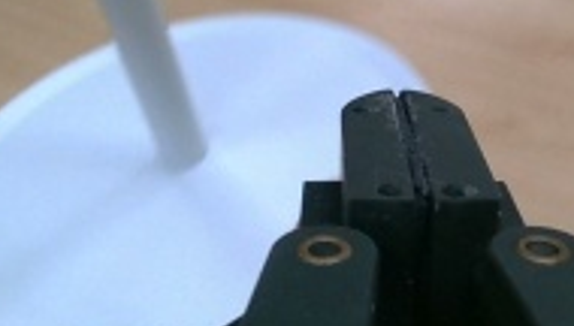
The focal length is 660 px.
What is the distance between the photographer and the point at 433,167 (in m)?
0.08

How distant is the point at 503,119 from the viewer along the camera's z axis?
10.68 inches

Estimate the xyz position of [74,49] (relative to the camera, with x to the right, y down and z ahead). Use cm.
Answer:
(-11.6, -6.3, 37.3)

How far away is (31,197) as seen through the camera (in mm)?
274

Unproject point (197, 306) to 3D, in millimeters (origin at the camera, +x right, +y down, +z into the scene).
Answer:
(-28, 46, 220)

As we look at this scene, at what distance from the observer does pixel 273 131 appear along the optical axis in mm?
276

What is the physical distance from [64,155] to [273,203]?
100 millimetres

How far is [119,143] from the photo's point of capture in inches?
11.37

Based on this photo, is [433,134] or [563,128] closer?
[433,134]

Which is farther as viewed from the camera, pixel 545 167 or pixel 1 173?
pixel 1 173

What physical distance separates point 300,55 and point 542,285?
0.835ft

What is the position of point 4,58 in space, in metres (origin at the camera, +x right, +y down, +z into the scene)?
(-0.155, -0.058, 0.379)

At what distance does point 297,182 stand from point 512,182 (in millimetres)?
82

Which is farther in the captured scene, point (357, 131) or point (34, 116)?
point (34, 116)

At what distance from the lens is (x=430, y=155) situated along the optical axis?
8.7 centimetres

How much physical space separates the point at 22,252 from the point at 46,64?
0.15 metres

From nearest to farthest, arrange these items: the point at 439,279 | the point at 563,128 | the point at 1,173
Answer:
1. the point at 439,279
2. the point at 563,128
3. the point at 1,173

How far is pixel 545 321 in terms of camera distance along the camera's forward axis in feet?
0.20

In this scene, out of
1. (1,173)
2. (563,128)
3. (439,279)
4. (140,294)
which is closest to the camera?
(439,279)

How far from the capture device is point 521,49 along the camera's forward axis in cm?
30.4

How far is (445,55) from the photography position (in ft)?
1.02

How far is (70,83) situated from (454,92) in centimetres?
18.3

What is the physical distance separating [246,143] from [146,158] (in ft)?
0.14
